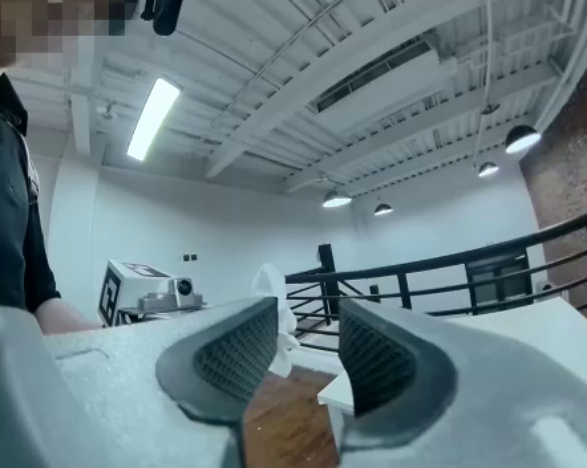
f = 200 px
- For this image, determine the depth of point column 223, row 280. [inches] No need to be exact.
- Around 133 inches
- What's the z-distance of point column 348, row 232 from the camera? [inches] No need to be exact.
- Around 262 inches
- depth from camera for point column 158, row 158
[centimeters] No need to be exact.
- Around 268 centimeters
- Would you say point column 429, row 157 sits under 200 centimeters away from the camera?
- No
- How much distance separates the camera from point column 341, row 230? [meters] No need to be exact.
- Around 6.36 meters
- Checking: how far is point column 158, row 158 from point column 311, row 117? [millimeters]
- Around 2423 millimeters
